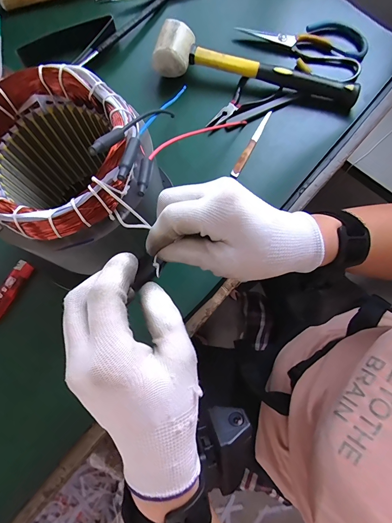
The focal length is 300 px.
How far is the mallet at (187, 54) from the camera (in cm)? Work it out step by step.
Edges: (155, 44), (351, 106)
Physical size across the view: about 28.4 cm
Apparent size = sqrt((351 - 155)^2 + (106 - 44)^2) = 206 px
Distance = focal length * physical size / apparent size = 300 * 28.4 / 206 = 41.4 cm
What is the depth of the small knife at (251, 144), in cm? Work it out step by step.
Edges: (271, 111), (232, 177)
Physical size across the view: about 10.4 cm
Apparent size = sqrt((271 - 232)^2 + (177 - 111)^2) = 77 px
Distance = focal length * physical size / apparent size = 300 * 10.4 / 77 = 40.5 cm
